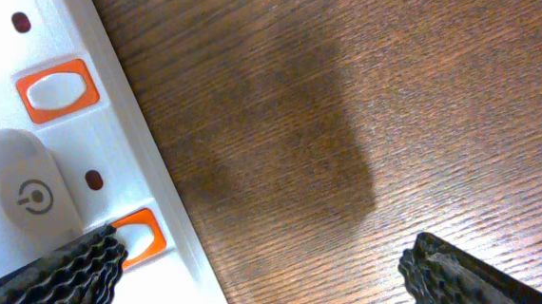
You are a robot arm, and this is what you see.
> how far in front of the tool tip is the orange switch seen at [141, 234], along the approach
It's 0.7 centimeters.
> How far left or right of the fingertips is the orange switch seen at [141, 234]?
Roughly 4.2 centimeters left.
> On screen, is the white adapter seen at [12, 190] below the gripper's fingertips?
No.
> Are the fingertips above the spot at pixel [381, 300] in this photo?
Yes.
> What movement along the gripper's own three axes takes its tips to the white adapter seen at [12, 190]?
6.2 centimeters left, 2.7 centimeters up and 1.0 centimeters back, gripper frame.
